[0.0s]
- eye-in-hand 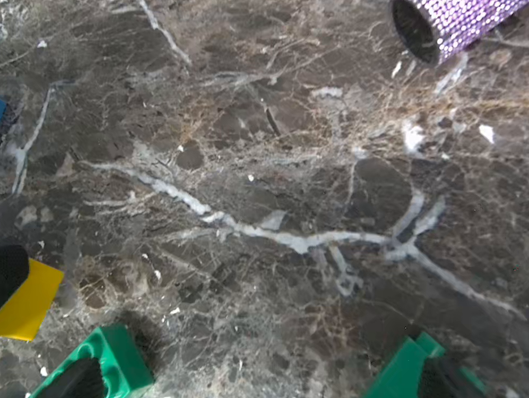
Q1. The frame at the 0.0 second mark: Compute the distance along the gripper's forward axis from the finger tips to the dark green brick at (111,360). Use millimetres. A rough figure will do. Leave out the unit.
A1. 44

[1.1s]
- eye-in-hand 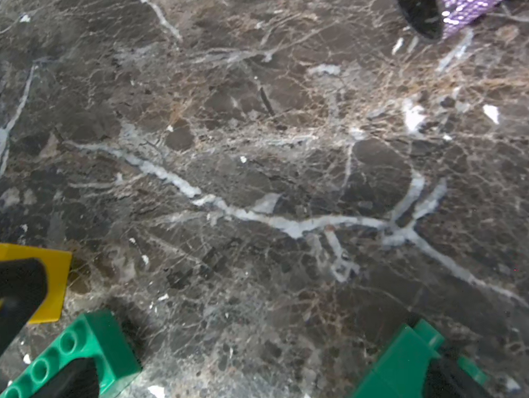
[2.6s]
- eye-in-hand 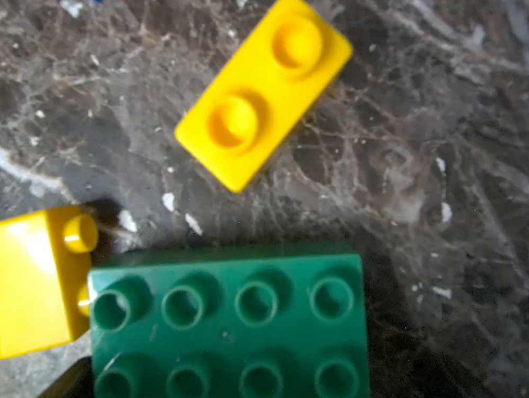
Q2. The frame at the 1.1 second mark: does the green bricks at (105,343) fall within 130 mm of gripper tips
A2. Yes

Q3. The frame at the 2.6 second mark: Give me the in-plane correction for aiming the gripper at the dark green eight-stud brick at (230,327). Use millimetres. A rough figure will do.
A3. left: 6 and up: 22

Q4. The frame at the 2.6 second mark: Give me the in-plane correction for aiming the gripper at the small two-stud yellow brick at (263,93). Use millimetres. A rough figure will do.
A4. right: 0 and up: 71

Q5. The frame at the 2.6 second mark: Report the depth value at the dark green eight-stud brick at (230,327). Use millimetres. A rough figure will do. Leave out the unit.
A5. 81

